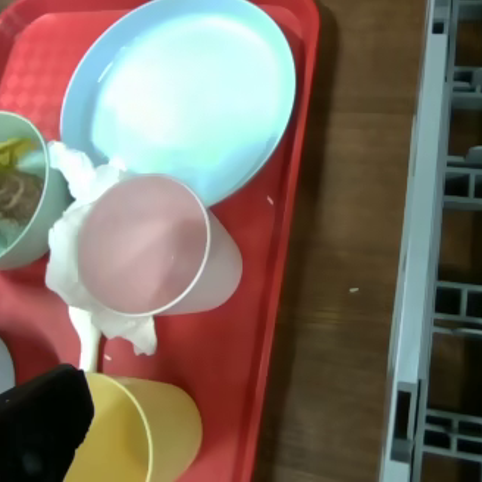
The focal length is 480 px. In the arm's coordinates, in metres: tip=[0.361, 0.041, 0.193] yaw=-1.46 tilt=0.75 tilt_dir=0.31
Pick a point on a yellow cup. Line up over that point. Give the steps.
Yellow cup: at (152, 450)
Where the gripper would land: (369, 373)
Offset right in the image ≈ -0.096 m
Offset up in the image ≈ -0.035 m
Image right, in the arm's axes = (cos(yaw), sin(yaw)) = (cos(-1.46), sin(-1.46)) = (0.111, -0.994)
Image up, in the arm's axes = (-sin(yaw), cos(yaw)) = (0.994, 0.111)
Move = offset right · image right + offset up · image up = -0.096 · (0.111, -0.994) + (-0.035) · (0.994, 0.111) = (-0.045, 0.092) m
Target = tip + move = (0.361, 0.041) + (-0.045, 0.092) = (0.316, 0.133) m
Distance to move = √((-0.045)² + 0.092²) = 0.102 m
Already lined up (within 0.02 m)? 0.102 ≥ 0.02, so no
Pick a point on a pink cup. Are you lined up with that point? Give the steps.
Pink cup: at (157, 249)
Where the gripper would land: (369, 373)
Offset right in the image ≈ -0.134 m
Offset up in the image ≈ 0.075 m
Image right, in the arm's axes = (cos(yaw), sin(yaw)) = (cos(-1.46), sin(-1.46)) = (0.111, -0.994)
Image up, in the arm's axes = (-sin(yaw), cos(yaw)) = (0.994, 0.111)
Move = offset right · image right + offset up · image up = -0.134 · (0.111, -0.994) + 0.075 · (0.994, 0.111) = (0.060, 0.142) m
Target = tip + move = (0.361, 0.041) + (0.060, 0.142) = (0.421, 0.183) m
Distance to move = √(0.060² + 0.142²) = 0.154 m
Lined up (within 0.02 m)? 0.154 ≥ 0.02, so no
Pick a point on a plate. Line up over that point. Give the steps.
Plate: at (177, 108)
Where the gripper would land: (369, 373)
Offset right in the image ≈ -0.142 m
Offset up in the image ≈ 0.191 m
Image right, in the arm's axes = (cos(yaw), sin(yaw)) = (cos(-1.46), sin(-1.46)) = (0.111, -0.994)
Image up, in the arm's axes = (-sin(yaw), cos(yaw)) = (0.994, 0.111)
Move = offset right · image right + offset up · image up = -0.142 · (0.111, -0.994) + 0.191 · (0.994, 0.111) = (0.174, 0.162) m
Target = tip + move = (0.361, 0.041) + (0.174, 0.162) = (0.535, 0.203) m
Distance to move = √(0.174² + 0.162²) = 0.238 m
Already lined up (within 0.02 m)? 0.238 ≥ 0.02, so no
